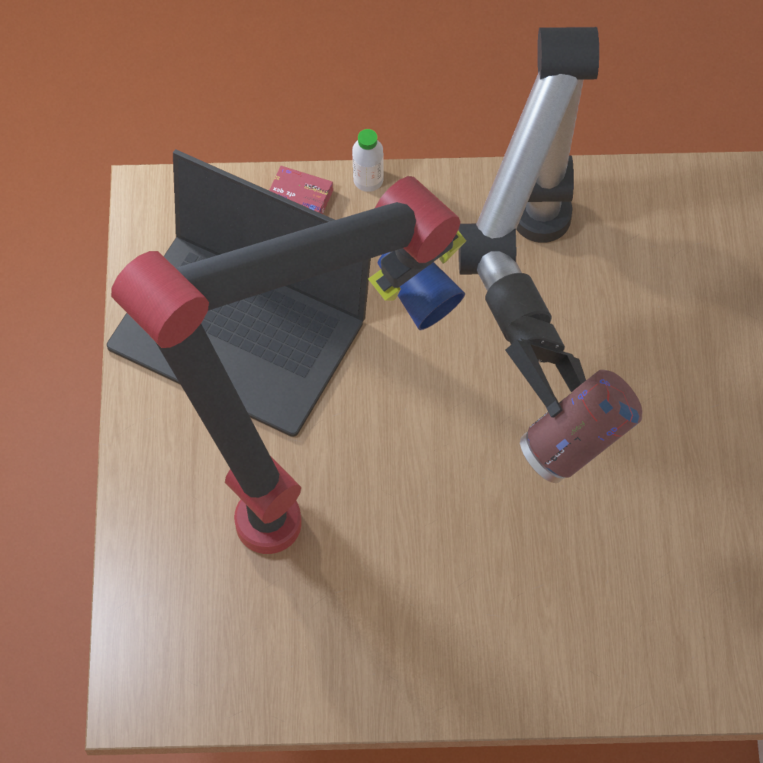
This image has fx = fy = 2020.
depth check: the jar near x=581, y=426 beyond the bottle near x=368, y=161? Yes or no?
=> no
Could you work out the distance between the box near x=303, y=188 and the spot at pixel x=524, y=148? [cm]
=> 55
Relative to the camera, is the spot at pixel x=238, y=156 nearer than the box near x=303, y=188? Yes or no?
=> no
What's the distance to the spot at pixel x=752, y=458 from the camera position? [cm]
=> 299
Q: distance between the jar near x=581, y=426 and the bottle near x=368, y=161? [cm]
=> 72
